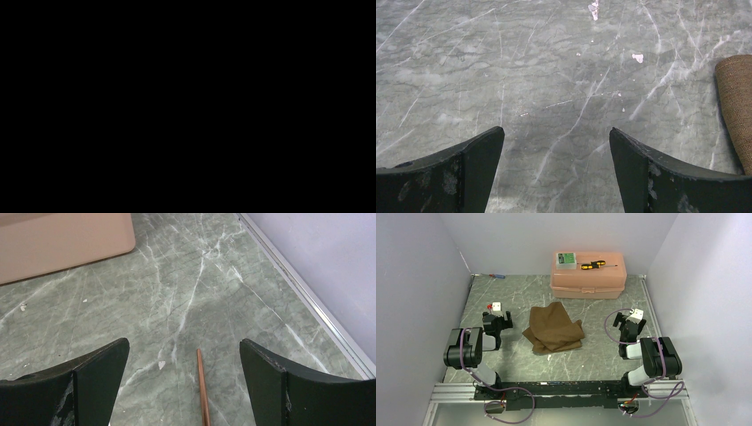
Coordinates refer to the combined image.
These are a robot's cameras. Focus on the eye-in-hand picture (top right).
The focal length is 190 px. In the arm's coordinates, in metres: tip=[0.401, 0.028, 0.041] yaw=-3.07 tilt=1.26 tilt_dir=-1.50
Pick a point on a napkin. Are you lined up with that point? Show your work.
Napkin: at (735, 107)
Where the gripper would land if lowered vertically: (556, 138)
Gap right in the image ≈ 0.156 m
Gap up in the image ≈ 0.024 m
Image right, in the arm's axes = (cos(yaw), sin(yaw)) = (cos(-3.07), sin(-3.07)) = (-0.997, -0.072)
Image up, in the arm's axes = (-sin(yaw), cos(yaw)) = (0.072, -0.997)
Move = gap right × image right + gap up × image up = 0.156 × (-0.997, -0.072) + 0.024 × (0.072, -0.997) = (-0.154, -0.035) m
New position = tip + move = (0.401, 0.028) + (-0.154, -0.035) = (0.247, -0.007) m
Length of the move = √((-0.154)² + (-0.035)²) = 0.158 m
Lined up (within 0.02 m)? 0.158 ≥ 0.02, so no
